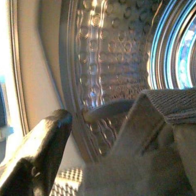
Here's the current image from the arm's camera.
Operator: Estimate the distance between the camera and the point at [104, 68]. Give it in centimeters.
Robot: ~44.2 centimetres
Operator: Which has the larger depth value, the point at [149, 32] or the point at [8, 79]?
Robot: the point at [149, 32]
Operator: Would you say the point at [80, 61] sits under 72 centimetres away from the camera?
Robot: yes
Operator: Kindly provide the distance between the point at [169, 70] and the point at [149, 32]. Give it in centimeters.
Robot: ~14.7 centimetres
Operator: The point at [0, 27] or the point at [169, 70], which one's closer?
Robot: the point at [0, 27]
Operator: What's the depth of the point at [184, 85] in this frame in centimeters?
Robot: ~55.6 centimetres
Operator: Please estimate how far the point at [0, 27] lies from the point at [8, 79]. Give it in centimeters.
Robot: ~7.3 centimetres
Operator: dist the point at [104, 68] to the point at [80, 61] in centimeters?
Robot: ~10.1 centimetres
